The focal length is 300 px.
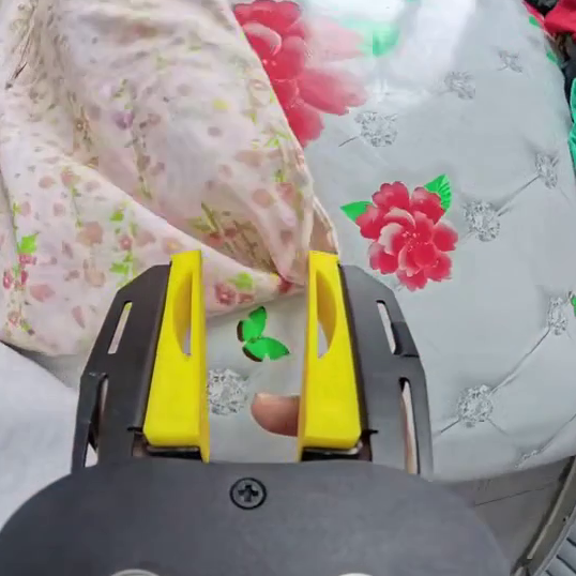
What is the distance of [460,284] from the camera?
0.639 ft

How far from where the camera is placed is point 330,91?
0.203 meters

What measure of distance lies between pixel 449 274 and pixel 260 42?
9.48 inches

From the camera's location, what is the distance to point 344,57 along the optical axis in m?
0.206

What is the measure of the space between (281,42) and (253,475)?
0.952 ft

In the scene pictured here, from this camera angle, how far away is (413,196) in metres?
0.198

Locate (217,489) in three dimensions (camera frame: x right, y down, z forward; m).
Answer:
(-0.011, 0.036, 0.046)

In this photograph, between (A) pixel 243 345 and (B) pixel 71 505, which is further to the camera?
(A) pixel 243 345

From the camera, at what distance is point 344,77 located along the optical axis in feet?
0.670

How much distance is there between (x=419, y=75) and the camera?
0.208 m

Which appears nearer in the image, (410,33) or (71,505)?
(71,505)

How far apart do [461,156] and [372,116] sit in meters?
0.078

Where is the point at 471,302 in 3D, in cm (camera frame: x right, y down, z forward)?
(13.0, 1.2, 19.4)

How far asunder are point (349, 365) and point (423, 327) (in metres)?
0.135

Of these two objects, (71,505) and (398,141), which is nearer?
(71,505)

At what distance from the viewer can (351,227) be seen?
0.194m

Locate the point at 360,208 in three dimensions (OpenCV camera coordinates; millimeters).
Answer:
(49, -52, 195)

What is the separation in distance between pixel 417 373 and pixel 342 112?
0.196 meters

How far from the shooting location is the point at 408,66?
0.683 feet

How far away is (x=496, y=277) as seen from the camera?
197 millimetres

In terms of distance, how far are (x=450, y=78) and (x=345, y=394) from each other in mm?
284
